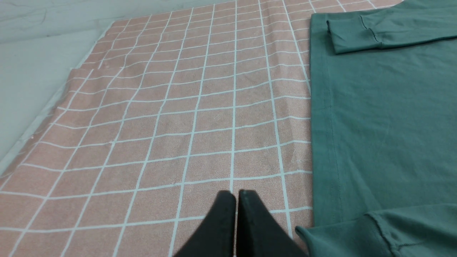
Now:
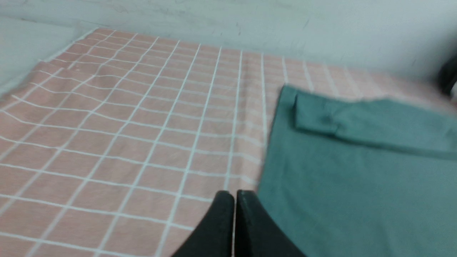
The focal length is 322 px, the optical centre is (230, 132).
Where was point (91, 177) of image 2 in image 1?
[148, 158]
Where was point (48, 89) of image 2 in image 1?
[86, 92]
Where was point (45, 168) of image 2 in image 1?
[107, 163]
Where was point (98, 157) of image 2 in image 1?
[149, 140]
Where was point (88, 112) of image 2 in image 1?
[127, 102]
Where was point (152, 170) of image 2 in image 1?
[201, 136]
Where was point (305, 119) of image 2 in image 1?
[344, 41]
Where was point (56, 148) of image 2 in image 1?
[110, 143]
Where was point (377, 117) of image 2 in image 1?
[424, 12]
